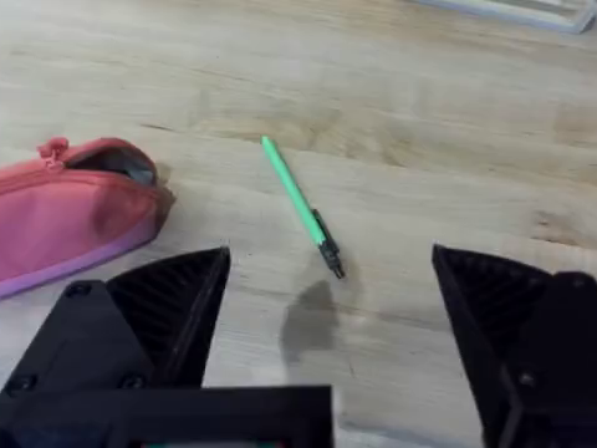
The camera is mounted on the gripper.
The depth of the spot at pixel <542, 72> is 40.7cm.
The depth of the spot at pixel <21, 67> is 47.2cm.
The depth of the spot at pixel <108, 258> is 40.8cm.
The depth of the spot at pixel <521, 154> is 39.3cm.
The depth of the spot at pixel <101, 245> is 38.1cm.
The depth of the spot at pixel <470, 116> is 40.6cm.
